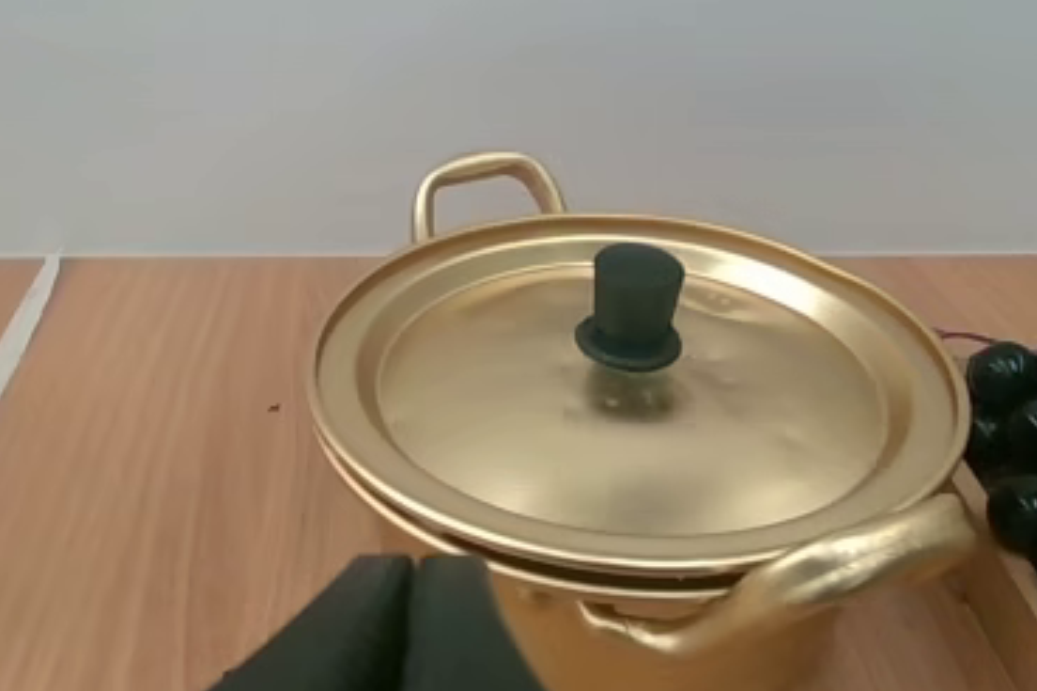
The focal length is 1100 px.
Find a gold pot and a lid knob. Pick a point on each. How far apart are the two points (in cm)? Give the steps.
Gold pot: pixel (688, 432), depth ~ 26.2 cm
Lid knob: pixel (638, 277), depth ~ 27.4 cm
Difference across the image ~ 3.9 cm
Depth difference = 27.4 - 26.2 = 1.2 cm
Distance = sqrt(difference across the image**2 + depth difference**2) = sqrt(3.9**2 + 1.2**2) = 4.1 cm
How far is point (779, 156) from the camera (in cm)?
48.5
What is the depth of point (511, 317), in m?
0.308
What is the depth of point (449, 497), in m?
0.241
